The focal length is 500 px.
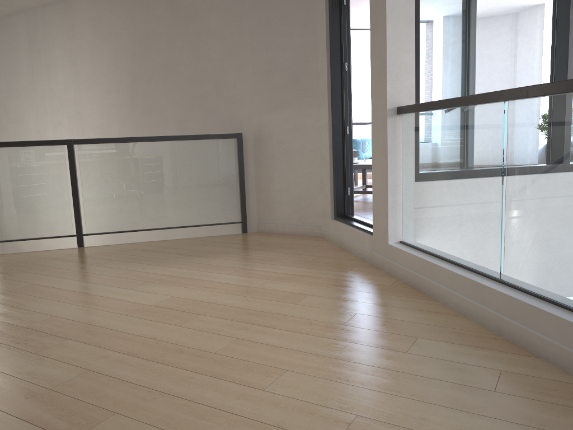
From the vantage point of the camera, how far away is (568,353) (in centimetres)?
187

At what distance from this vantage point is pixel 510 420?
159 cm

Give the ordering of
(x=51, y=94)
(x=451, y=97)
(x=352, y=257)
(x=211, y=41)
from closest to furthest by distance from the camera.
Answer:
(x=451, y=97), (x=352, y=257), (x=211, y=41), (x=51, y=94)

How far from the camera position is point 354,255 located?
391 cm

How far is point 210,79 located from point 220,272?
2.40m

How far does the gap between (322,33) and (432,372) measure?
10.5 ft

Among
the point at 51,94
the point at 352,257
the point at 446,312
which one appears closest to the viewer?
the point at 446,312

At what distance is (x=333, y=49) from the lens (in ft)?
13.7

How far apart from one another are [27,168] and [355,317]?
343 centimetres

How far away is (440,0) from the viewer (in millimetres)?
3373

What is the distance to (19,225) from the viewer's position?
4515 mm

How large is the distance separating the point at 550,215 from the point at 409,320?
827mm

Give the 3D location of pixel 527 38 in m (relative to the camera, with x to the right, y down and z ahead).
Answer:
(1.74, -1.27, 3.58)

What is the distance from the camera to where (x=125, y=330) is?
8.22 ft

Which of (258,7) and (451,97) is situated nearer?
(451,97)

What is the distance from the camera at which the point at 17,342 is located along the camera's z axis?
7.86 feet

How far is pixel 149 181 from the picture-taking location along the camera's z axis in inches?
187

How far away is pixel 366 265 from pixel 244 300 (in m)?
1.07

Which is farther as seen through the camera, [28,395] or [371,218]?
[371,218]

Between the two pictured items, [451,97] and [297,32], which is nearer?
[451,97]

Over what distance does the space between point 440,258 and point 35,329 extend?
224cm

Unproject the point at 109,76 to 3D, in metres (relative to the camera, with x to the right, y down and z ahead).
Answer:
(-2.08, -1.62, 5.82)

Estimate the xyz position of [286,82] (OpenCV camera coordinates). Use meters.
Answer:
(0.00, -1.24, 4.65)
